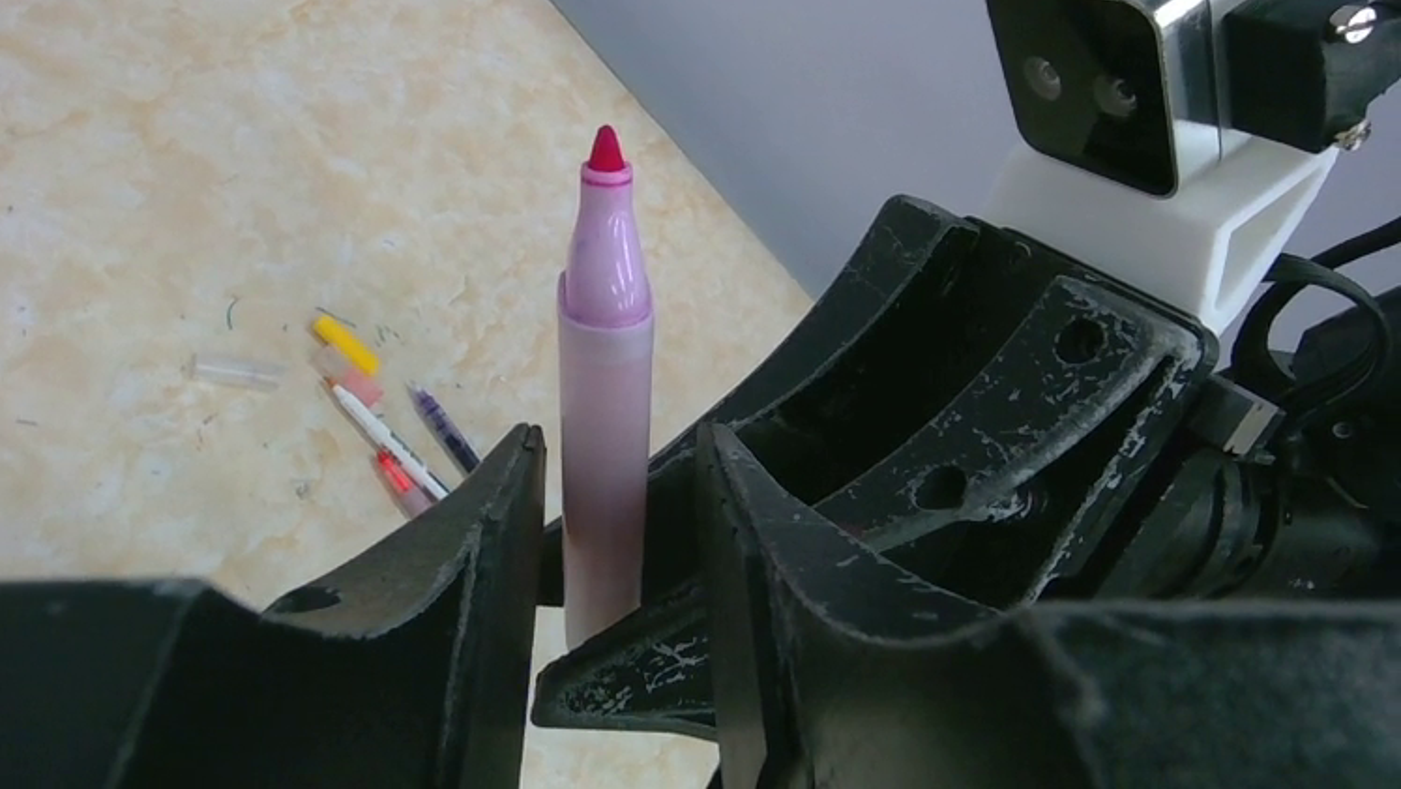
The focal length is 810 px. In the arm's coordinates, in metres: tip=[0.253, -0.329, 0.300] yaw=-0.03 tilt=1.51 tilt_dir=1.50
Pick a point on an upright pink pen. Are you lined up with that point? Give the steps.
Upright pink pen: at (605, 396)
Going straight down, the gripper lands at: (286, 718)
Error right in the picture ≈ -0.016 m, after correcting for the viewing angle (in raw pixels, the point is right of the landing spot)
Error up in the picture ≈ -0.007 m, after correcting for the viewing angle (in raw pixels, the point is above the landing spot)
Picture right, in the arm's axes = (cos(yaw), sin(yaw)) = (cos(-0.03), sin(-0.03)) = (1.000, -0.030)
Picture up, in the arm's axes = (-sin(yaw), cos(yaw)) = (0.030, 1.000)
Move = error right × picture right + error up × picture up = -0.016 × (1.000, -0.030) + (-0.007) × (0.030, 1.000) = (-0.016, -0.007) m
Goal = tip + move = (0.253, -0.329) + (-0.016, -0.007) = (0.237, -0.336) m
Length of the move = √((-0.016)² + (-0.007)²) = 0.017 m
Lined up (within 0.02 m)? 0.017 < 0.02, so yes
